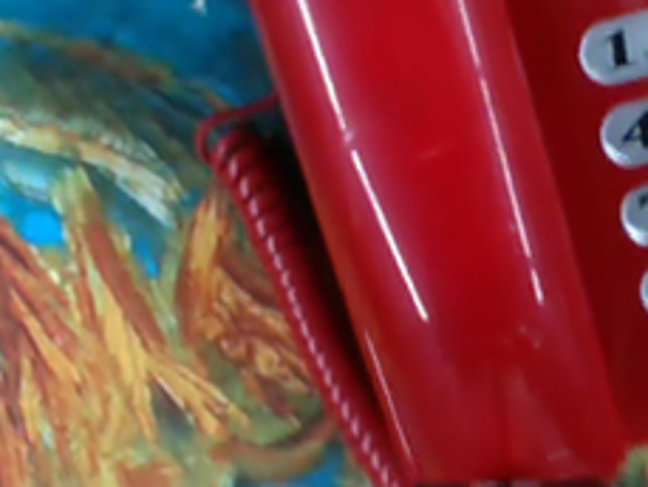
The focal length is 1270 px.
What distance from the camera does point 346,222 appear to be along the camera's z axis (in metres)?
0.26

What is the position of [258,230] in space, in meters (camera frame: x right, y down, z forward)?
(-0.016, -0.003, 0.321)

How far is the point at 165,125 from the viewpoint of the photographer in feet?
1.10

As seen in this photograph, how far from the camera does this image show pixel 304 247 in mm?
319

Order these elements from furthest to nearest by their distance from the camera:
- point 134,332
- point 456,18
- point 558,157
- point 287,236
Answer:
1. point 134,332
2. point 287,236
3. point 558,157
4. point 456,18

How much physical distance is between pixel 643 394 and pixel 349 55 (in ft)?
0.35

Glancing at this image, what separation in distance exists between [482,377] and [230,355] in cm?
9.5

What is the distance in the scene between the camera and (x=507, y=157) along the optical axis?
25.2 cm

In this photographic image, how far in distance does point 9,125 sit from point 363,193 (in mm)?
124

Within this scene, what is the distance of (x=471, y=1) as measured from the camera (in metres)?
0.25

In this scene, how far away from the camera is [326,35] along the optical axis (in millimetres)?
254

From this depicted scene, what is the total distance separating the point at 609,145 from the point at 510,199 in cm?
3.6

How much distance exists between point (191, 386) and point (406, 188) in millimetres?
108

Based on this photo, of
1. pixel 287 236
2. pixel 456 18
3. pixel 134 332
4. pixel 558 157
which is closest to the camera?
pixel 456 18

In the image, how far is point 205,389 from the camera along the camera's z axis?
339mm

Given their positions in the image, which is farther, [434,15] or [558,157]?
[558,157]

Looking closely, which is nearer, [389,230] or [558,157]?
[389,230]

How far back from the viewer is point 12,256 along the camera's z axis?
13.64 inches

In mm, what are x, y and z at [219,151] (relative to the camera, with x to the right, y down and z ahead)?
(-26, -23, 322)

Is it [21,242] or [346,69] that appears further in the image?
[21,242]

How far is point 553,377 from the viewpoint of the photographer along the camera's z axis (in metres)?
0.26

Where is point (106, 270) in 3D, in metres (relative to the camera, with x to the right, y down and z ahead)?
(-0.055, 0.007, 0.342)

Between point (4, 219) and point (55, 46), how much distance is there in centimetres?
4.6
